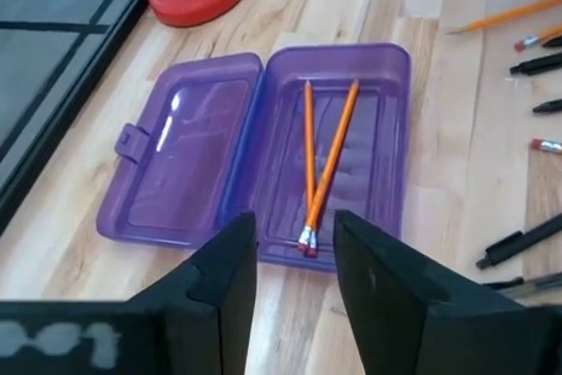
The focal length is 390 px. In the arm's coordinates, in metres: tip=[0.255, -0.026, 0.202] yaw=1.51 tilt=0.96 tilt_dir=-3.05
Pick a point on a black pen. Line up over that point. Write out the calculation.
Black pen: pixel (519, 241)
Going straight down, the gripper lands at: (342, 347)
Error right in the image ≈ 0.135 m
Error up in the image ≈ 0.063 m
Image right, in the arm's axes = (cos(yaw), sin(yaw)) = (cos(1.51), sin(1.51)) = (0.061, 0.998)
Image up, in the arm's axes = (-sin(yaw), cos(yaw)) = (-0.998, 0.061)
Move = error right · image right + error up · image up = 0.135 · (0.061, 0.998) + 0.063 · (-0.998, 0.061) = (-0.055, 0.139) m
New position = tip + move = (0.255, -0.026) + (-0.055, 0.139) = (0.200, 0.113) m
Length of the move = √((-0.055)² + 0.139²) = 0.149 m
Lined up before the move (within 0.02 m)? 0.149 ≥ 0.02, so no
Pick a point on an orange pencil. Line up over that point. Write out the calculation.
Orange pencil: pixel (306, 88)
Going straight down, the gripper lands at: (342, 347)
Error right in the image ≈ -0.008 m
Error up in the image ≈ 0.246 m
Image right, in the arm's axes = (cos(yaw), sin(yaw)) = (cos(1.51), sin(1.51)) = (0.061, 0.998)
Image up, in the arm's axes = (-sin(yaw), cos(yaw)) = (-0.998, 0.061)
Move = error right · image right + error up · image up = -0.008 · (0.061, 0.998) + 0.246 · (-0.998, 0.061) = (-0.246, 0.007) m
New position = tip + move = (0.255, -0.026) + (-0.246, 0.007) = (0.009, -0.019) m
Length of the move = √((-0.246)² + 0.007²) = 0.246 m
Lined up before the move (within 0.02 m)? 0.246 ≥ 0.02, so no
